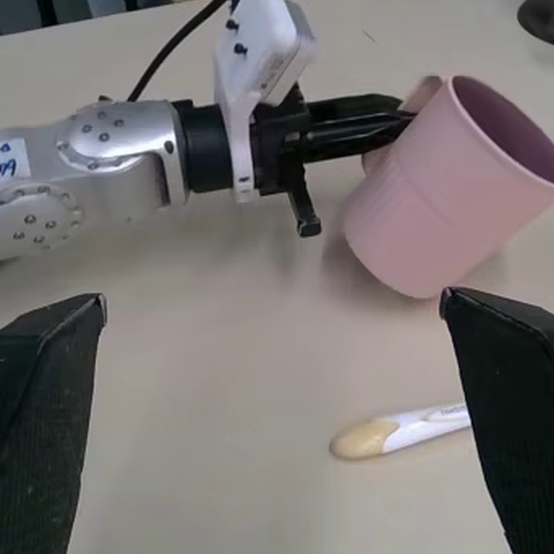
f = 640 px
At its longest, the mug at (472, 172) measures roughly 11.2 centimeters.
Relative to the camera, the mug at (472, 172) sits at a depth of 28.8 centimeters.
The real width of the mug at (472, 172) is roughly 7.2 centimeters.
